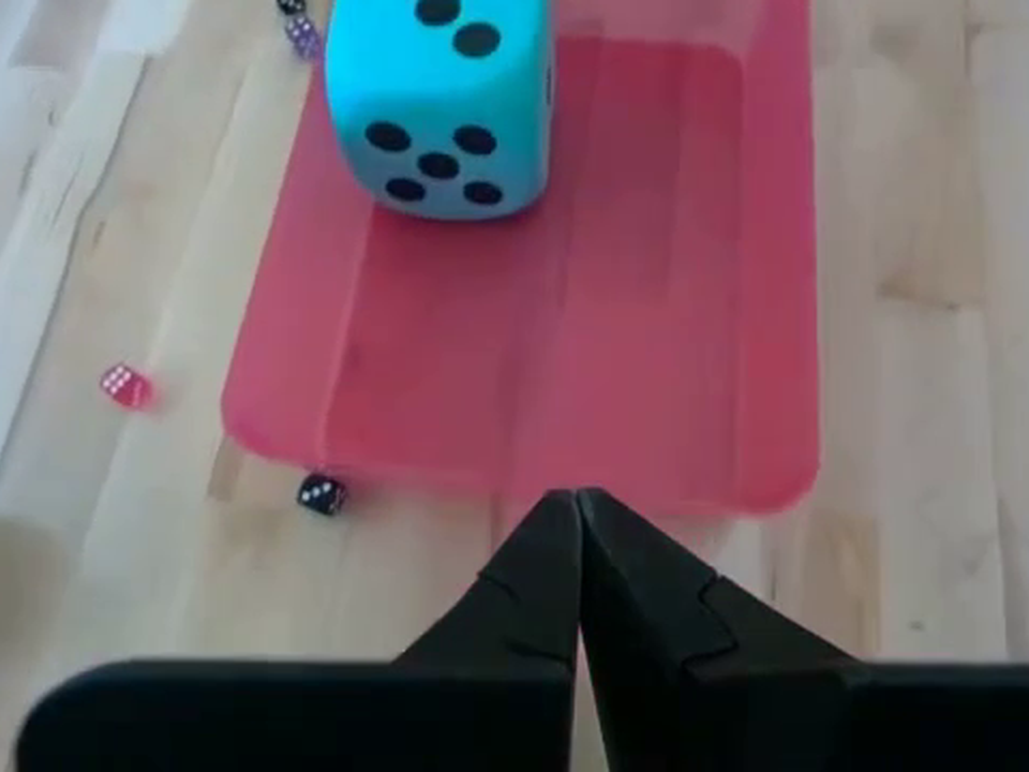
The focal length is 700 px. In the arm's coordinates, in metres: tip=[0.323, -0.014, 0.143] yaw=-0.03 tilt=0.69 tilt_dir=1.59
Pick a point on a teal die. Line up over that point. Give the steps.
Teal die: pixel (438, 63)
Where the gripper would land: (563, 586)
Gap right in the image ~ -0.039 m
Gap up in the image ~ 0.170 m
Image right, in the arm's axes = (cos(yaw), sin(yaw)) = (cos(-0.03), sin(-0.03)) = (1.000, -0.030)
Image up, in the arm's axes = (-sin(yaw), cos(yaw)) = (0.030, 1.000)
Move = gap right * image right + gap up * image up = -0.039 * (1.000, -0.030) + 0.170 * (0.030, 1.000) = (-0.034, 0.171) m
New position = tip + move = (0.323, -0.014) + (-0.034, 0.171) = (0.289, 0.157) m
Distance to move = sqrt((-0.034)**2 + 0.171**2) = 0.174 m
Lined up before moving (within 0.02 m)? 0.174 >= 0.02, so no
